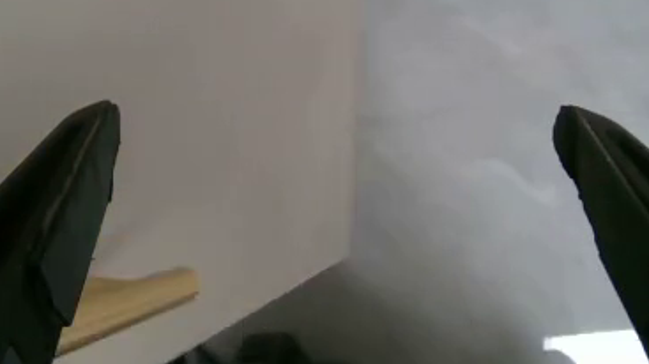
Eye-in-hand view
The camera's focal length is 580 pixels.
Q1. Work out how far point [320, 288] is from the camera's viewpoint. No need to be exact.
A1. 78 centimetres.

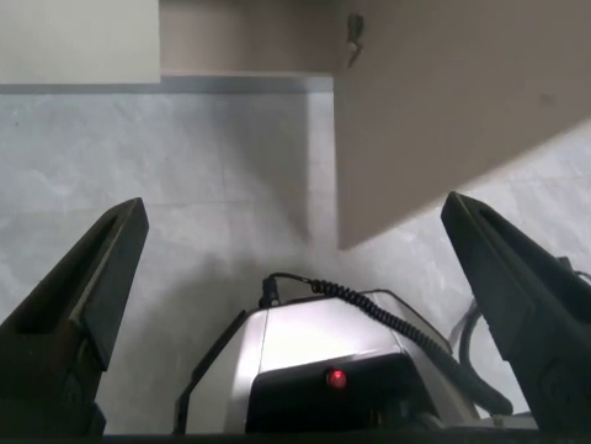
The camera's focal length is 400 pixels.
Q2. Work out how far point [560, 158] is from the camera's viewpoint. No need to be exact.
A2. 122 centimetres.

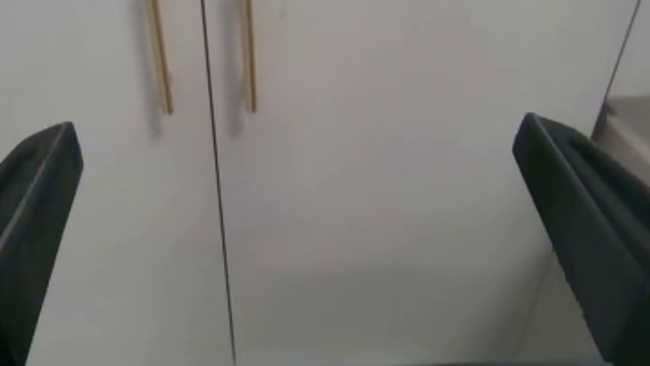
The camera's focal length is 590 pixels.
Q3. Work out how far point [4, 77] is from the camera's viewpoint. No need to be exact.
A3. 53 centimetres.

